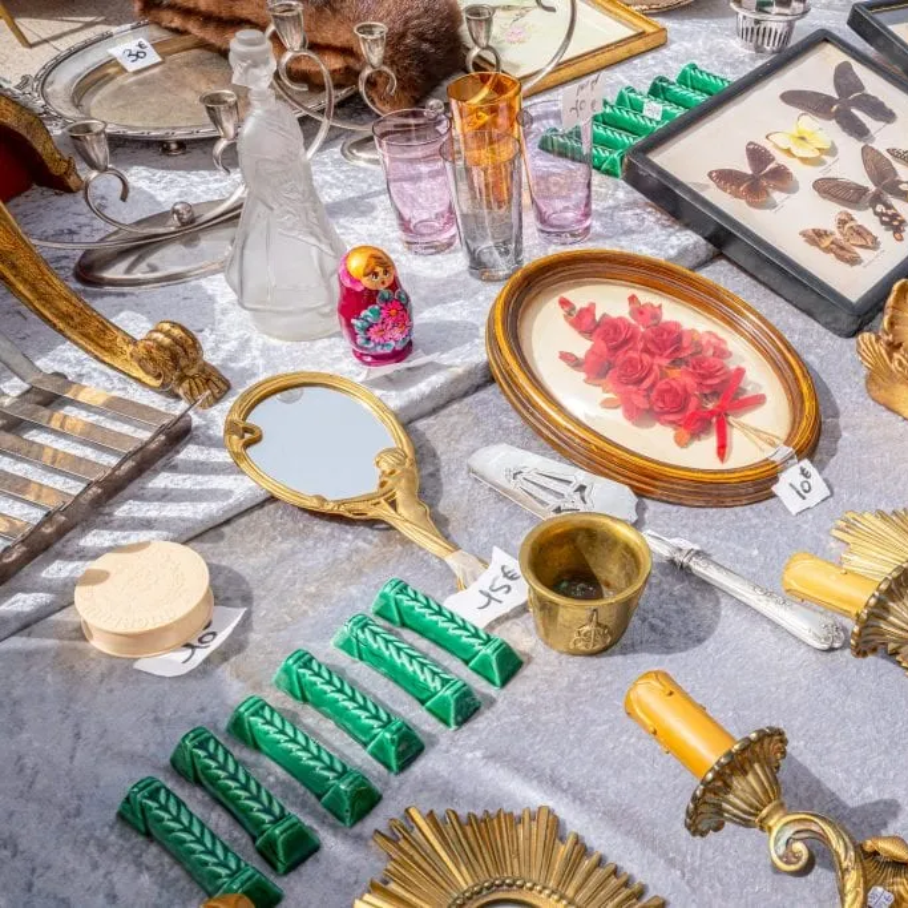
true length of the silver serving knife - 0.30 m.
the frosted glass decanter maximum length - 0.24 m.
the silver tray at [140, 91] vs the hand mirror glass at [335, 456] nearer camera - The hand mirror glass.
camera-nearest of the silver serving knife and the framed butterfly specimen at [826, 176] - The silver serving knife.
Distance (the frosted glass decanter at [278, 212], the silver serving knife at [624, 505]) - 0.35 m.
